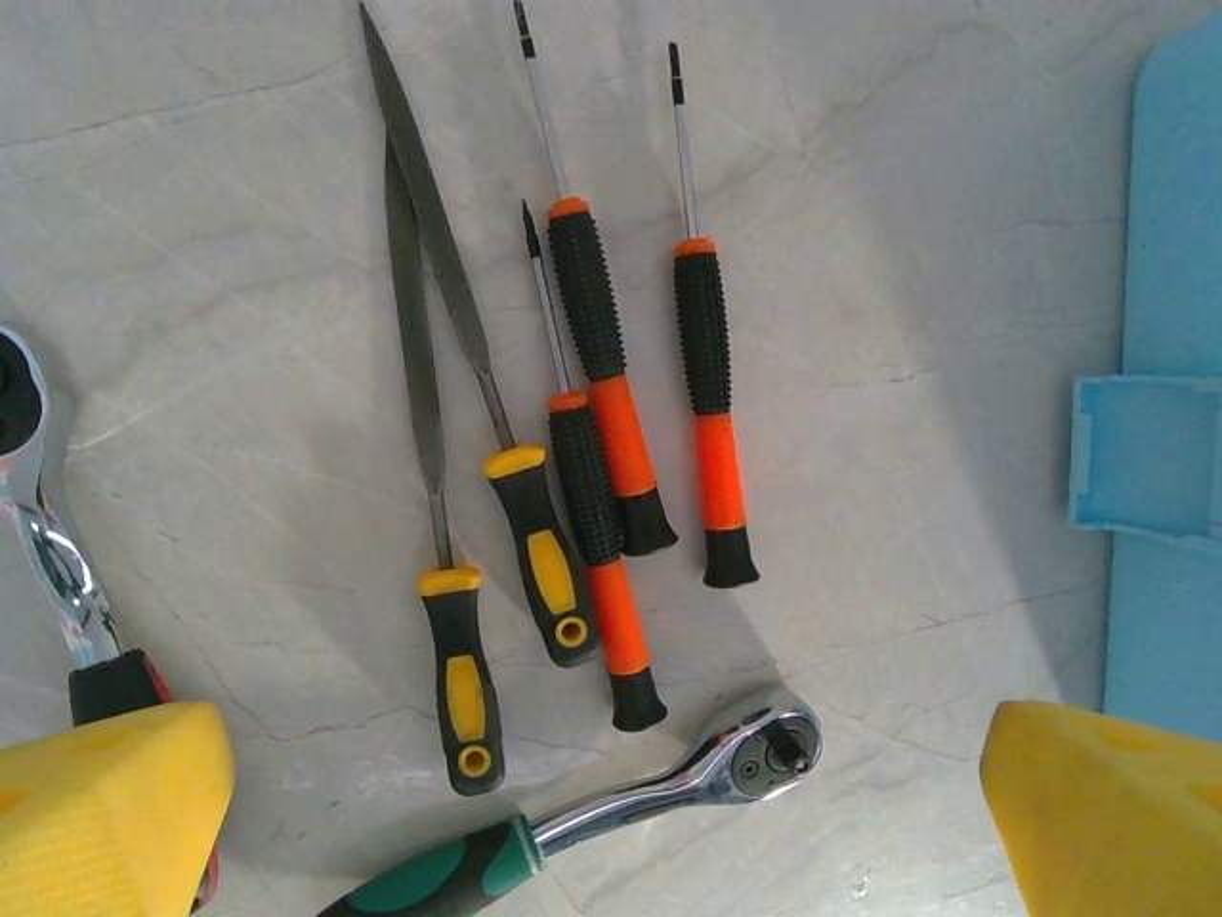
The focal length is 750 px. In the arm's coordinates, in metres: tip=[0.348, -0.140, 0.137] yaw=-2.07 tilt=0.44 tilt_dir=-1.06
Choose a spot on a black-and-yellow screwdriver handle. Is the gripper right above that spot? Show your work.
Black-and-yellow screwdriver handle: at (558, 593)
Spot straight below the gripper: (501, 554)
Offset right in the image ≈ 0.013 m
Offset up in the image ≈ -0.008 m
Image right, in the arm's axes = (cos(yaw), sin(yaw)) = (cos(-2.07), sin(-2.07)) = (-0.479, -0.878)
Image up, in the arm's axes = (-sin(yaw), cos(yaw)) = (0.878, -0.479)
Move = offset right * image right + offset up * image up = 0.013 * (-0.479, -0.878) + (-0.008) * (0.878, -0.479) = (-0.013, -0.008) m
Goal = tip + move = (0.348, -0.140) + (-0.013, -0.008) = (0.335, -0.148) m
Length of the move = sqrt((-0.013)^2 + (-0.008)^2) = 0.015 m
Lined up (within 0.02 m)? 0.015 < 0.02, so yes
